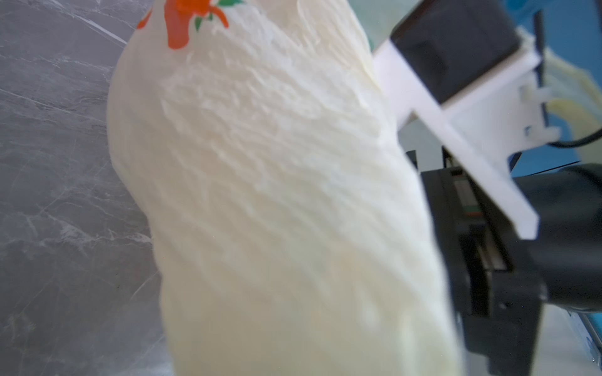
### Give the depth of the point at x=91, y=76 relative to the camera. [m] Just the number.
0.248

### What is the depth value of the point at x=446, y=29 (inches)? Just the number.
2.5

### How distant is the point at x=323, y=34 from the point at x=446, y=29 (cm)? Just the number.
3.8

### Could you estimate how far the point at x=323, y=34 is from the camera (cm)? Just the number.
6.1

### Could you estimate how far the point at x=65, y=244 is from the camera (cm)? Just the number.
19.7

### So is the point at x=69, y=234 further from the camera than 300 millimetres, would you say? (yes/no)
no

